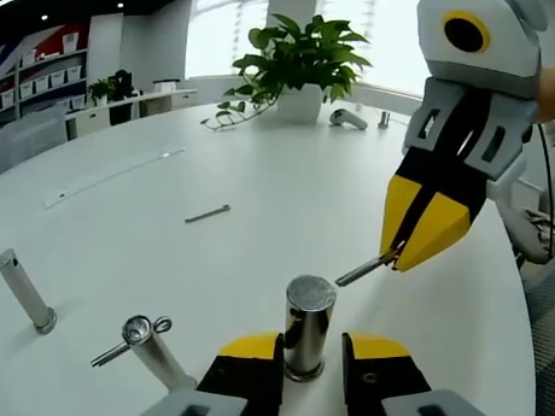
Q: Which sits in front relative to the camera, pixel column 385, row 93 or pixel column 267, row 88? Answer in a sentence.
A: I'd say pixel column 267, row 88.
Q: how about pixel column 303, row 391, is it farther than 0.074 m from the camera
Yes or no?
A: Yes
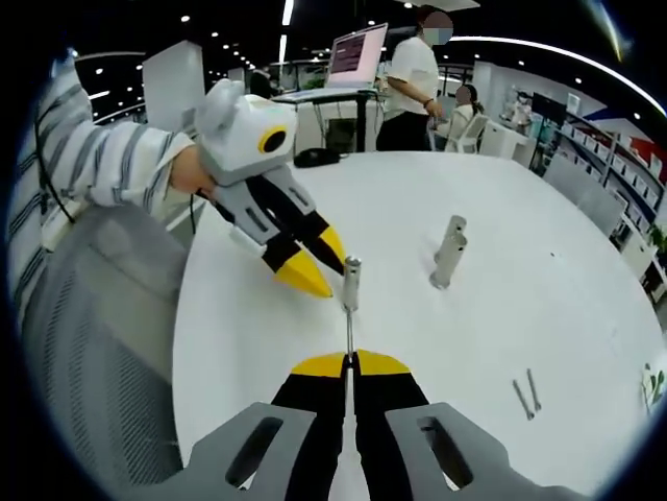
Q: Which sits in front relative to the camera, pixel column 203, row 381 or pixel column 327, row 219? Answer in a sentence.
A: I'd say pixel column 203, row 381.
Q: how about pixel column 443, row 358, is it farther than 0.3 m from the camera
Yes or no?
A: No
